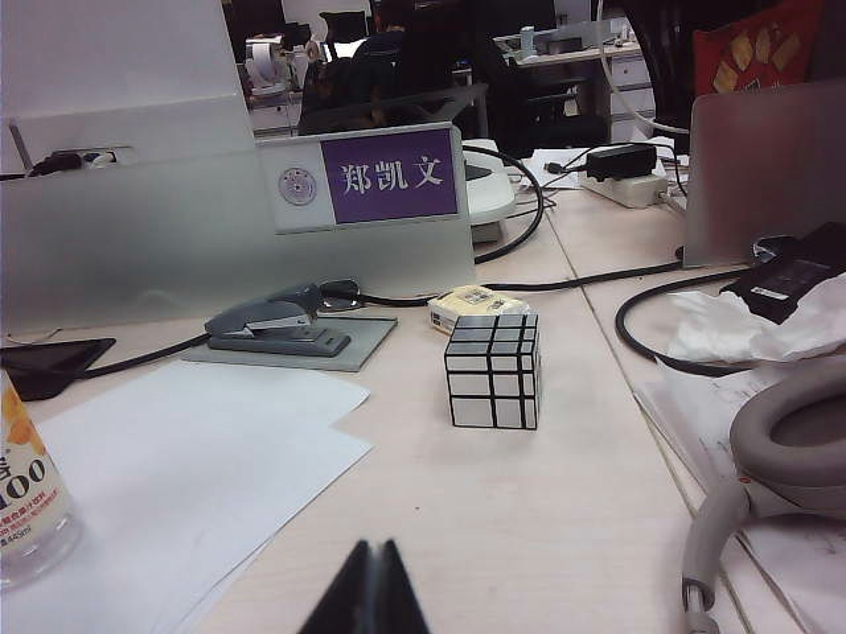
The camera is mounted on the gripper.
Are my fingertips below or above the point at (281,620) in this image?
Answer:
above
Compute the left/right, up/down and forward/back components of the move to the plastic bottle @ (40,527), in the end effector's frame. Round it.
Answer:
left by 21 centimeters / down by 19 centimeters / forward by 16 centimeters
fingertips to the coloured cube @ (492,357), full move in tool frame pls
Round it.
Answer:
right by 4 centimeters / down by 14 centimeters / forward by 25 centimeters
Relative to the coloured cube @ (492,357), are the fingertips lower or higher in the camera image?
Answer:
lower
